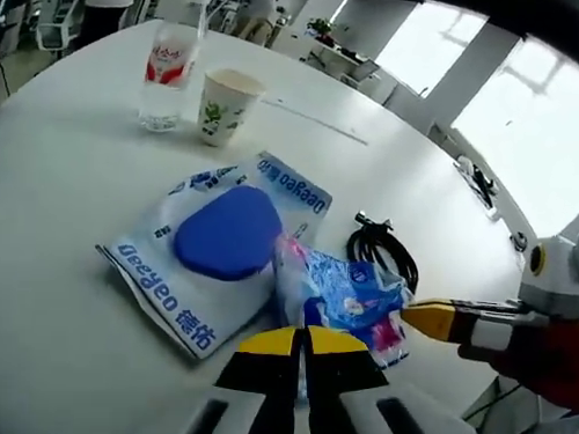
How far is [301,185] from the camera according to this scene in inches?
10.40

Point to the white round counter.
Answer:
(52, 234)

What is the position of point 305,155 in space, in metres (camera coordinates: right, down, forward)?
(0.023, -0.093, 0.361)

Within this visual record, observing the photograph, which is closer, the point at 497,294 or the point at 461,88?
the point at 497,294

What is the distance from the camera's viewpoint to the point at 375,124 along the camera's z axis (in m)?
0.717

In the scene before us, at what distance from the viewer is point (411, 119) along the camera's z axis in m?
1.527

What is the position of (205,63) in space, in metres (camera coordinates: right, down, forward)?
(-0.195, -0.347, 0.451)

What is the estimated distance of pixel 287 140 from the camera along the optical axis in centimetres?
36.8

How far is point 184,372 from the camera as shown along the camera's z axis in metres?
0.126

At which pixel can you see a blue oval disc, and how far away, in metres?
(228,234), 0.200 metres

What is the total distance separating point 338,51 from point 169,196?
3.553 m

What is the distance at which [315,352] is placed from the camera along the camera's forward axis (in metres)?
0.085

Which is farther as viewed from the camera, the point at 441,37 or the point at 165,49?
the point at 441,37

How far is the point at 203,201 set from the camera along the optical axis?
213 mm

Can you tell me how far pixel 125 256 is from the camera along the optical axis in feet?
0.436

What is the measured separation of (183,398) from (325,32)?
3.910 m

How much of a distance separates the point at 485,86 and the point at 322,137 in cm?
291.2

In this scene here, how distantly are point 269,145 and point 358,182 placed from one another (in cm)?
15.8

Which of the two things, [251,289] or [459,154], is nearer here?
[251,289]
